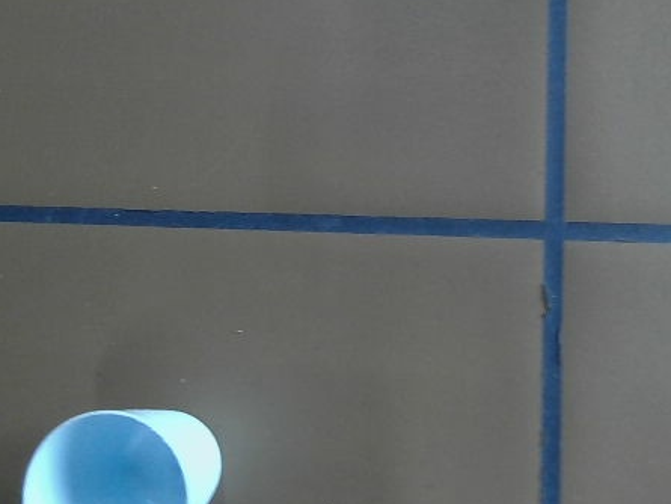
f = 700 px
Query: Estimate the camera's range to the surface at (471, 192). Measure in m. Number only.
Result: 0.383
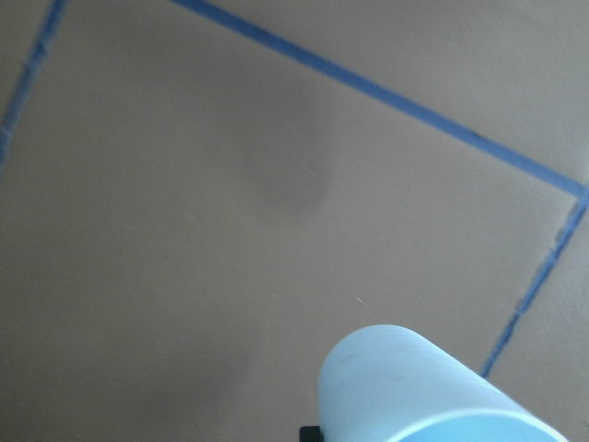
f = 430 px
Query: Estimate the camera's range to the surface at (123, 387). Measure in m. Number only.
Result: 0.344
